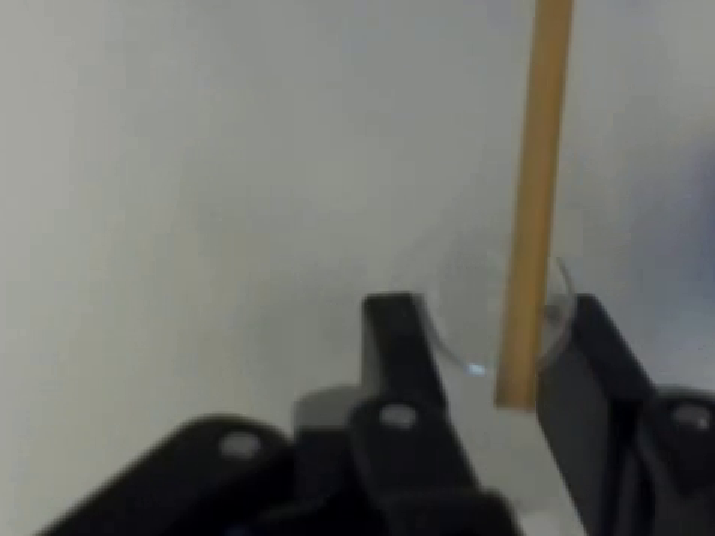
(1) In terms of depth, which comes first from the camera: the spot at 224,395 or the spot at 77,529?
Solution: The spot at 77,529
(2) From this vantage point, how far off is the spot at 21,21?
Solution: 20.1 cm
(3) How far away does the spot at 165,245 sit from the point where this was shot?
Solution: 20.7 cm
